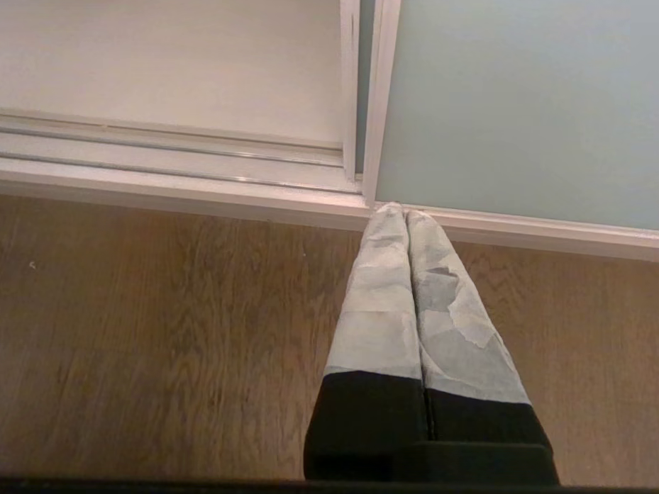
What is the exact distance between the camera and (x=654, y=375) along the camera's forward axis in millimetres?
671

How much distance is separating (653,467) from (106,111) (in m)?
0.987

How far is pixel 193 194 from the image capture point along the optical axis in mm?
705

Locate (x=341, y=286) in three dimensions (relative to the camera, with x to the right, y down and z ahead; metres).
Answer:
(0.020, 0.062, 0.720)

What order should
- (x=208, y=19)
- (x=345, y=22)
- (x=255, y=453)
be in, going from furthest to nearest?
(x=208, y=19) → (x=255, y=453) → (x=345, y=22)

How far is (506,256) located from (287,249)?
1.169 feet

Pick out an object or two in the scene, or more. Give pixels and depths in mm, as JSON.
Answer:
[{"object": "floor", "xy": [116, 331], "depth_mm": 704}]

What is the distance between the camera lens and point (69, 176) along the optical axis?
708mm

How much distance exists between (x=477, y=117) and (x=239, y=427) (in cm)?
52.1

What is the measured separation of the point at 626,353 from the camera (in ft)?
2.235

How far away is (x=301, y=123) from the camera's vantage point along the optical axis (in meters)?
0.720

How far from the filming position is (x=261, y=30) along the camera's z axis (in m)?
0.778

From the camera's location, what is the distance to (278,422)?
26.00 inches

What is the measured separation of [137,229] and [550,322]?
0.675 meters

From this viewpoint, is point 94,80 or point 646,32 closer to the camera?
point 646,32

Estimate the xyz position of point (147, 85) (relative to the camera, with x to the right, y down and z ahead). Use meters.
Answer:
(-0.288, -0.258, 0.748)

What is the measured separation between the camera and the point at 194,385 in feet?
2.227
